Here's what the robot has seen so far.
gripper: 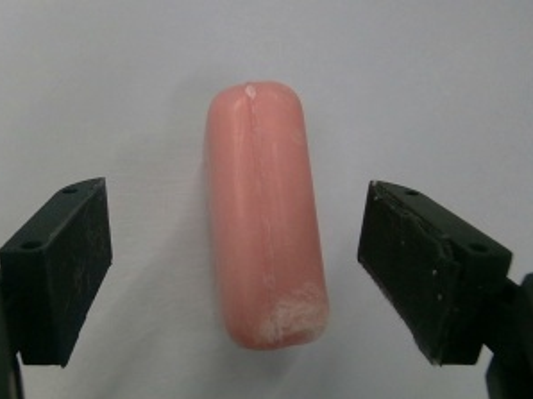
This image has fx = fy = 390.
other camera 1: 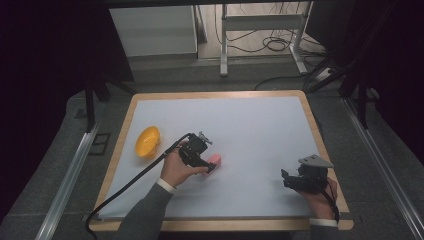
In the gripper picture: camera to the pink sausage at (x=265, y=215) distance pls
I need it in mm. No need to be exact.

109 mm.

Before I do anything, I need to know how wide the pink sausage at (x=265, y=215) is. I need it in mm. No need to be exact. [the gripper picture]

31 mm.

